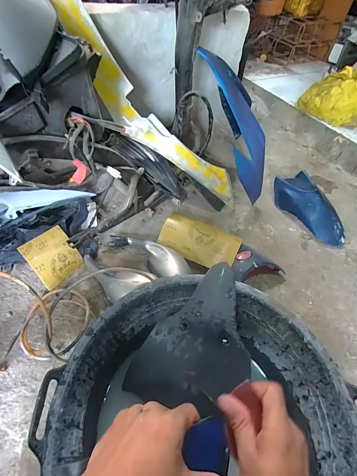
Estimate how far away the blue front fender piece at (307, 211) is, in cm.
96.8
